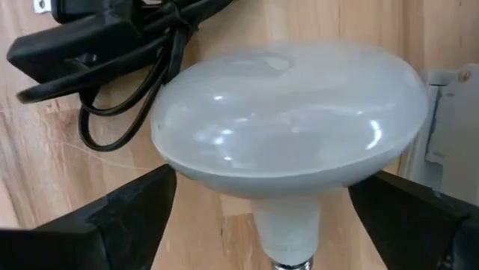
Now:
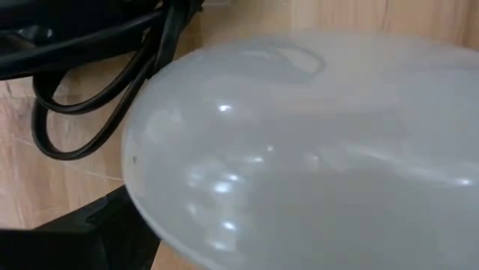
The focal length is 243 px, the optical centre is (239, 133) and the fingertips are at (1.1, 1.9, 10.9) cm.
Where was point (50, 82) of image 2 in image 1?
[90, 95]
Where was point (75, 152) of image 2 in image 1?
[111, 145]
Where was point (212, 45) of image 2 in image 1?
[208, 56]
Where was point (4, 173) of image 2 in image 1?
[56, 172]
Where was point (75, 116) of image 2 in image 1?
[110, 119]
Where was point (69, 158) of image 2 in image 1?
[107, 150]
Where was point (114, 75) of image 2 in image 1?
[137, 84]
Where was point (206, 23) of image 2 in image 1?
[202, 40]
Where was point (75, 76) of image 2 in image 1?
[107, 90]
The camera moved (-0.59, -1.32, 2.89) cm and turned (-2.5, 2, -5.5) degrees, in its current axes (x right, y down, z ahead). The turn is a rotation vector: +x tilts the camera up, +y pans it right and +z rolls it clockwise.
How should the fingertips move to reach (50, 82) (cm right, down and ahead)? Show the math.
In image 1: (90, 95)
Lens distortion: small
Corrected for the turn = (90, 95) rotated by (2.5, -2, 5.5) degrees = (82, 68)
Shift in x = 82 - 50 = 32 px
Pixels from centre = 82 - 239 = -157 px
Depth = (focal length * move right - pixels from centre * move ahead) / shift = (243 * (-0.59) - (-157) * 2.89) / 32 = (-143.37 - (-453.73)) / 32 = 310.36 / 32 = 9.7 cm
Right of the camera ~ -7.7 cm
Down from the camera ~ -2.1 cm
From the fingertips = (right, down, depth) - fingertips = (-7.7, -2.1, 9.7) - (1.1, 1.9, 10.9) = (-8.8, -4.0, -1.2) cm
Would the fingertips close on that exact spot? no
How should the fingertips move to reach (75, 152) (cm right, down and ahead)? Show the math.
In image 1: (111, 145)
Lens distortion: small
Corrected for the turn = (111, 145) rotated by (2.5, -2, 5.5) degrees = (100, 122)
Shift in y = 122 - 152 = -30 px
Pixels from centre = 122 - 133 = -11 px
Depth = (focal length * move down - pixels from centre * move ahead) / shift = (243 * (-1.32) - (-11) * 2.89) / (-30) = (-320.76 - (-31.79)) / (-30) = -288.97 / (-30) = 9.6 cm
Right of the camera = (x - centre x) * depth / focal length = (75 - 239) * 9.6 / 243 = -6.5 cm
Down from the camera = (y - centre y) * depth / focal length = (152 - 133) * 9.6 / 243 = 0.8 cm
From the fingertips = (right, down, depth) - fingertips = (-6.5, 0.8, 9.6) - (1.1, 1.9, 10.9) = (-7.6, -1.1, -1.3) cm
Would the fingertips close on that exact spot? no
